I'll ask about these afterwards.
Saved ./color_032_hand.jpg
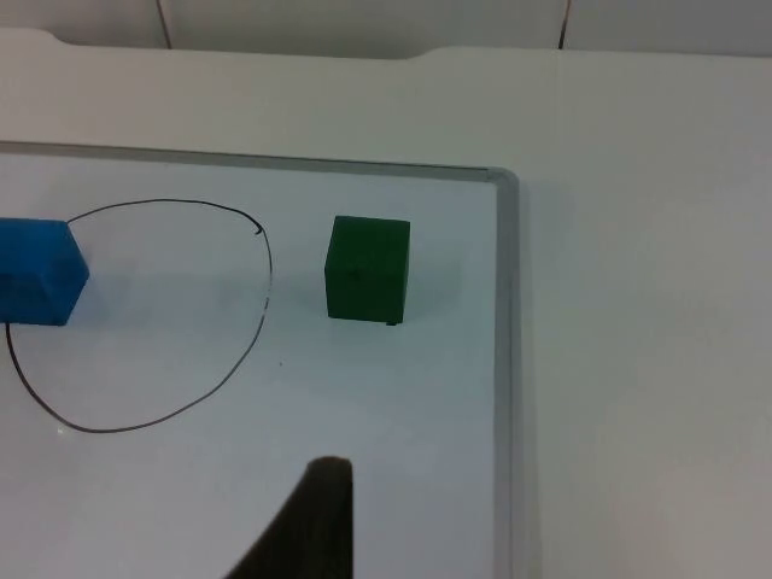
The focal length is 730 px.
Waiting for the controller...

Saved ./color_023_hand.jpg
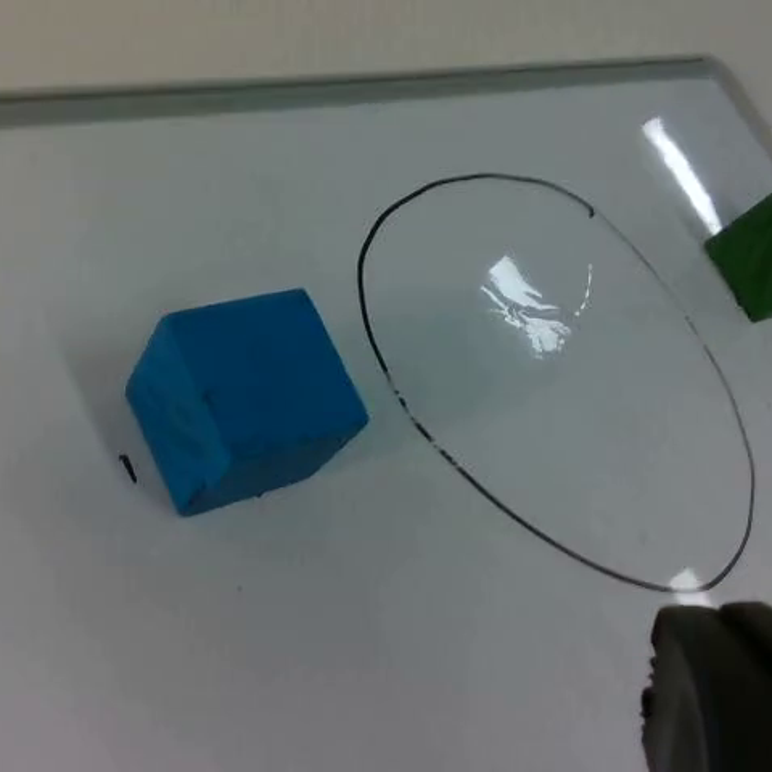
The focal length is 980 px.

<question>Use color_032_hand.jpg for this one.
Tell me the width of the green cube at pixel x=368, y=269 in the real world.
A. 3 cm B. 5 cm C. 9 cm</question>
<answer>B</answer>
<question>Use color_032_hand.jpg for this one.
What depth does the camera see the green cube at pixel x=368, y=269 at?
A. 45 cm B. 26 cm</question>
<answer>A</answer>
